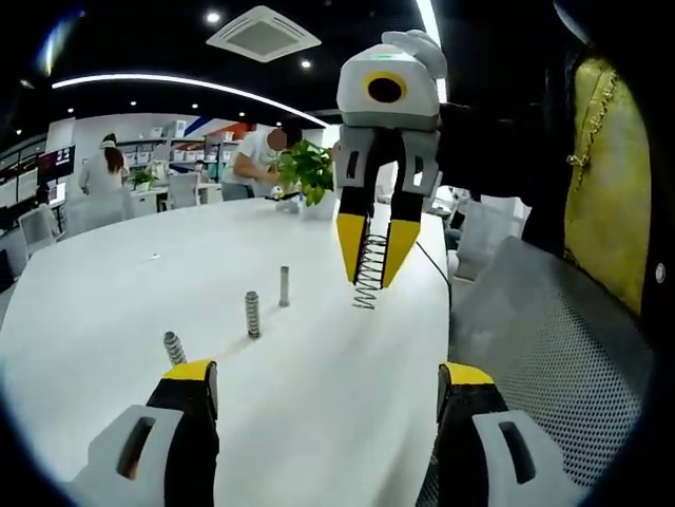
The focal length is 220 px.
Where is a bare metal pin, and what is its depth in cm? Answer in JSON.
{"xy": [285, 301], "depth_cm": 31.0}
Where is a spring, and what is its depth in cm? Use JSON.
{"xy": [371, 263], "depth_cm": 15.3}
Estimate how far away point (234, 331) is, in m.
0.24
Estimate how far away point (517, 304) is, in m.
0.20
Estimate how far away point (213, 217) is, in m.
0.81
